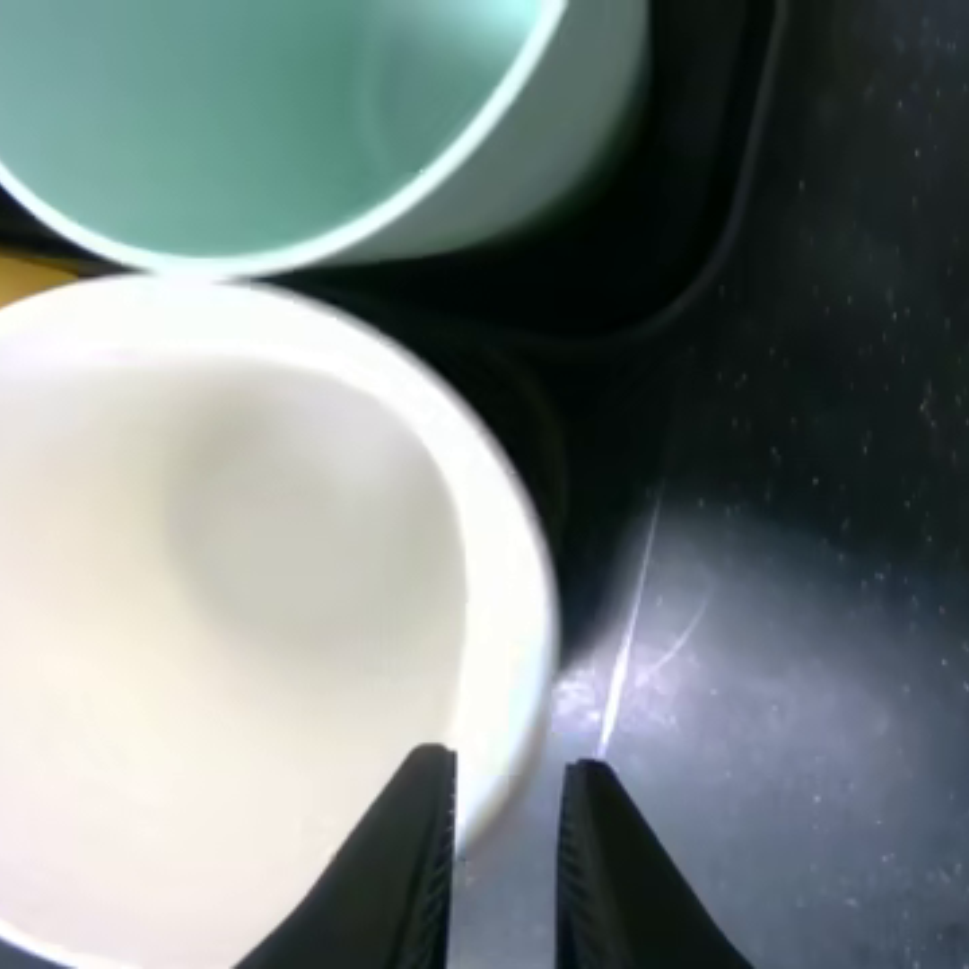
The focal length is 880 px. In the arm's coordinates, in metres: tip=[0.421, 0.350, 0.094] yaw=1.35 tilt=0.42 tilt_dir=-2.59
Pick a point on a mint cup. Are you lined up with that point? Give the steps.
Mint cup: at (243, 111)
Where the gripper would land: (627, 608)
Gap right in the picture ≈ -0.052 m
Gap up in the picture ≈ 0.082 m
Picture right, in the arm's axes = (cos(yaw), sin(yaw)) = (cos(1.35), sin(1.35)) = (0.219, 0.976)
Picture up, in the arm's axes = (-sin(yaw), cos(yaw)) = (-0.976, 0.219)
Move = gap right * picture right + gap up * picture up = -0.052 * (0.219, 0.976) + 0.082 * (-0.976, 0.219) = (-0.091, -0.033) m
Target = tip + move = (0.421, 0.350) + (-0.091, -0.033) = (0.330, 0.317) m
Length of the move = sqrt((-0.091)^2 + (-0.033)^2) = 0.097 m
Lined up (within 0.02 m)? 0.097 >= 0.02, so no
